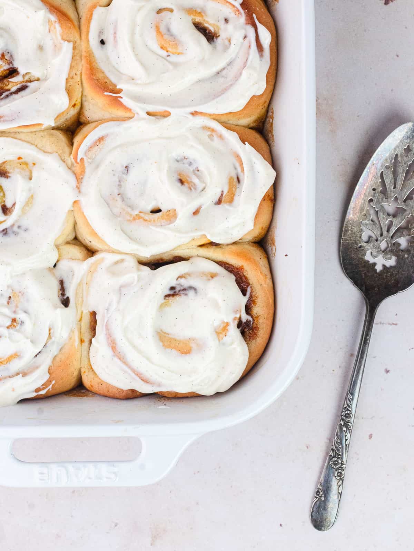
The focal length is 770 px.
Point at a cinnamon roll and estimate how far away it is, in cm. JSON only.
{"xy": [170, 184], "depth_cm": 35.7}
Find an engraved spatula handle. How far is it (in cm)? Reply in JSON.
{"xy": [342, 439], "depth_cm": 41.5}
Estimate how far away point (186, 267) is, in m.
0.367
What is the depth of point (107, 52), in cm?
36.6
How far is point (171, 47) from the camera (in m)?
0.358
